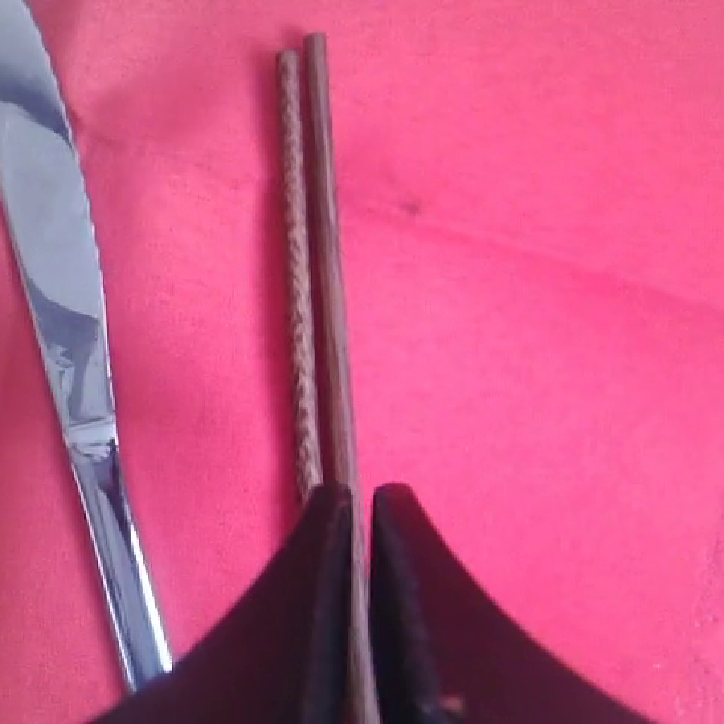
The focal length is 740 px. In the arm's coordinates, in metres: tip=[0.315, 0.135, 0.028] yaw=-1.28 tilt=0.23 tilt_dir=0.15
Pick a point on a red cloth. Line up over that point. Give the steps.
Red cloth: pixel (593, 199)
Spot straight below the gripper: (344, 457)
Offset right in the picture ≈ 0.053 m
Offset up in the picture ≈ 0.056 m
Picture right, in the arm's axes = (cos(yaw), sin(yaw)) = (cos(-1.28), sin(-1.28)) = (0.287, -0.958)
Picture up, in the arm's axes = (-sin(yaw), cos(yaw)) = (0.958, 0.287)
Move = offset right · picture right + offset up · picture up = 0.053 · (0.287, -0.958) + 0.056 · (0.958, 0.287) = (0.069, -0.035) m
Target = tip + move = (0.315, 0.135) + (0.069, -0.035) = (0.384, 0.100) m
Length of the move = √(0.069² + (-0.035)²) = 0.077 m
Lined up to begin with (within 0.02 m)? 0.077 ≥ 0.02, so no
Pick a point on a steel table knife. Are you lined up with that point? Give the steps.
Steel table knife: pixel (39, 181)
Spot straight below the gripper: (344, 457)
Offset right in the picture ≈ -0.065 m
Offset up in the picture ≈ 0.056 m
Picture right, in the arm's axes = (cos(yaw), sin(yaw)) = (cos(-1.28), sin(-1.28)) = (0.287, -0.958)
Picture up, in the arm's axes = (-sin(yaw), cos(yaw)) = (0.958, 0.287)
Move = offset right · picture right + offset up · picture up = -0.065 · (0.287, -0.958) + 0.056 · (0.958, 0.287) = (0.035, 0.078) m
Target = tip + move = (0.315, 0.135) + (0.035, 0.078) = (0.350, 0.213) m
Length of the move = √(0.035² + 0.078²) = 0.085 m
Lined up (within 0.02 m)? 0.085 ≥ 0.02, so no
